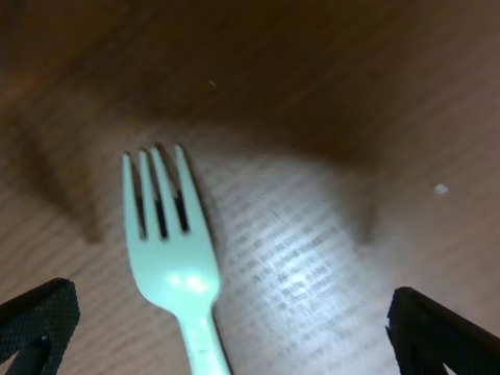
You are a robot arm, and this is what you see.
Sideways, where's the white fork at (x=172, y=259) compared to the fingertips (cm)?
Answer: left 1.7 centimeters
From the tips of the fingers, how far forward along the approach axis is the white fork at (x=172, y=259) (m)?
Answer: ~0.010 meters
